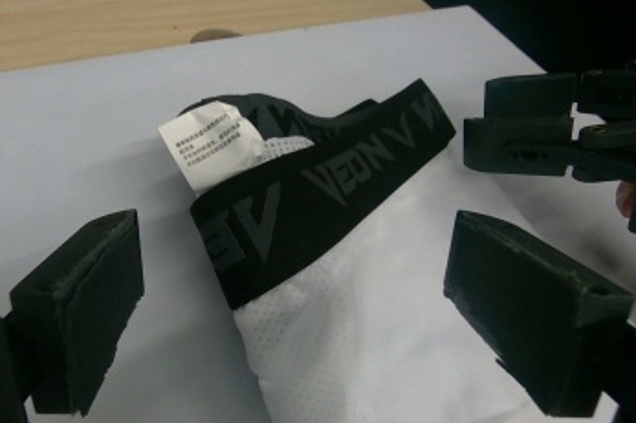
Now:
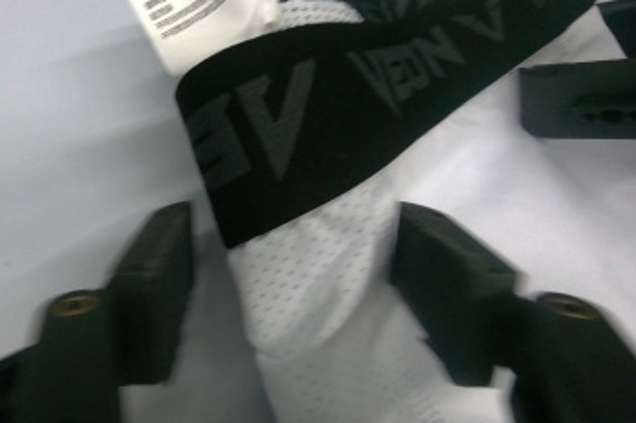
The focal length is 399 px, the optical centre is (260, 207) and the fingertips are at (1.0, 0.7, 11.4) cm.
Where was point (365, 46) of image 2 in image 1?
[316, 162]
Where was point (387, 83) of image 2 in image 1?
[335, 184]
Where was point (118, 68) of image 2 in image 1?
[138, 171]
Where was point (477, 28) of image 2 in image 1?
[397, 137]
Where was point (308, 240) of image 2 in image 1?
[287, 299]
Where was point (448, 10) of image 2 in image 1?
[376, 125]
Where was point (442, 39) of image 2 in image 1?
[377, 142]
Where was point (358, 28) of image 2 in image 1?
[311, 151]
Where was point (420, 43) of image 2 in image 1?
[362, 145]
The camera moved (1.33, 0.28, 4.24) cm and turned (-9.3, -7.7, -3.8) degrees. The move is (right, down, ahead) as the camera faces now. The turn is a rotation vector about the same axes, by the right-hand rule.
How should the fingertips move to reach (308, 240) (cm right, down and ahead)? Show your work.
Match in image 1: (287, 299)
Lens distortion: small
With the camera's turn undone = (287, 299) rotated by (9.3, 7.7, 3.8) degrees = (336, 237)
Shift in x = 336 - 308 = 28 px
Pixels from centre = 336 - 260 = 76 px
Depth = (focal length * move right - pixels from centre * move ahead) / shift = (399 * 1.33 - 76 * 4.24) / 28 = (530.67 - 322.24) / 28 = 208.43 / 28 = 7.4 cm
Right of the camera = (x - centre x) * depth / focal length = (308 - 260) * 7.4 / 399 = 0.9 cm
Down from the camera = (y - centre y) * depth / focal length = (240 - 207) * 7.4 / 399 = 0.6 cm
From the fingertips = (right, down, depth) - fingertips = (0.9, 0.6, 7.4) - (1.0, 0.7, 11.4) = (-0.1, -0.1, -4.0) cm
Would closing now pinch that exact spot? maybe
